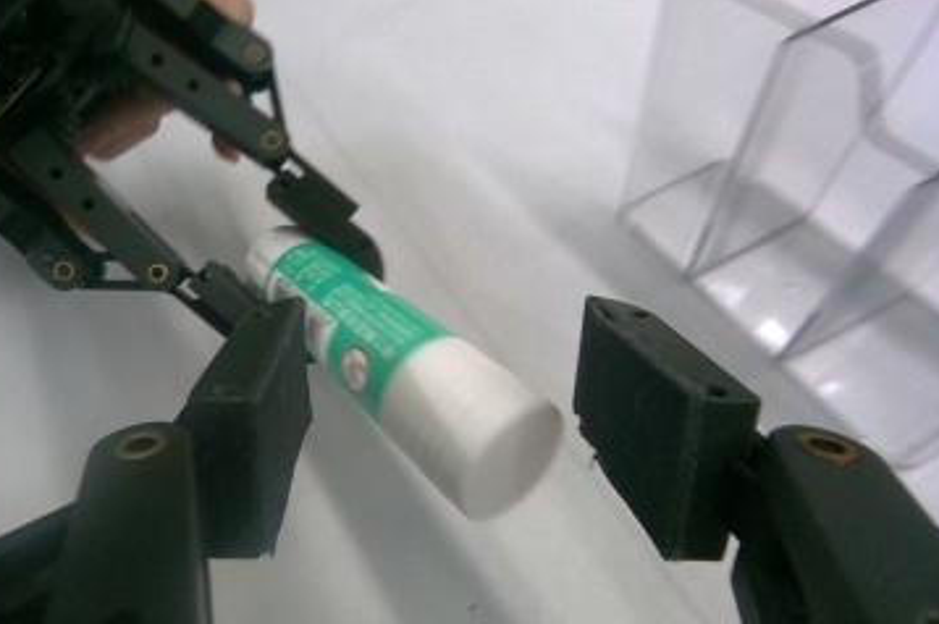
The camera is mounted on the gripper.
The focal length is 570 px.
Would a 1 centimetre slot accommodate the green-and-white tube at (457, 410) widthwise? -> No.
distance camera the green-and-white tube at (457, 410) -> Approximately 10.6 centimetres.
